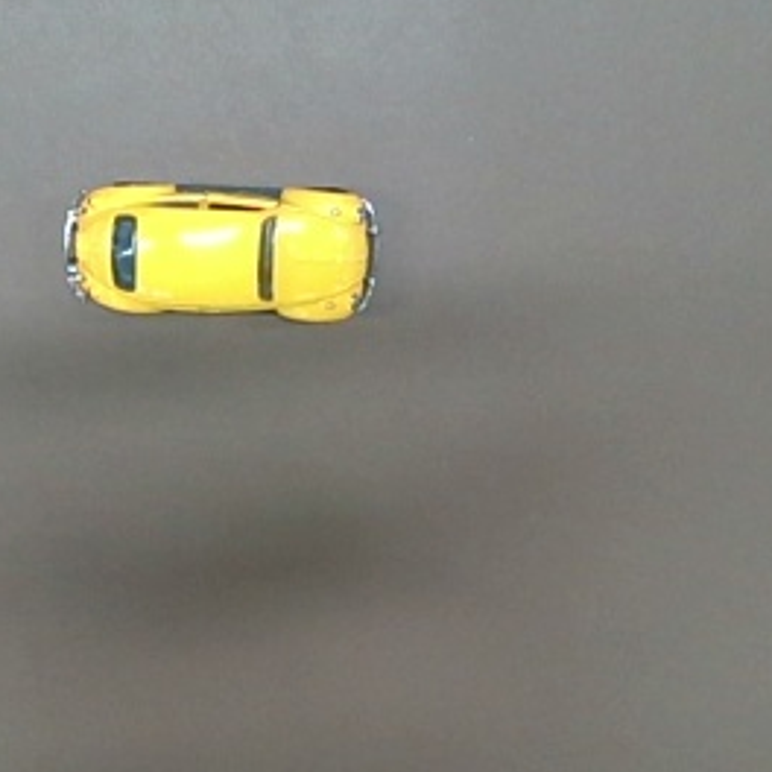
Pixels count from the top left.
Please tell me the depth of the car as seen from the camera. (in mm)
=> 382 mm
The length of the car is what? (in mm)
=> 108 mm
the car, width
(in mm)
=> 42 mm
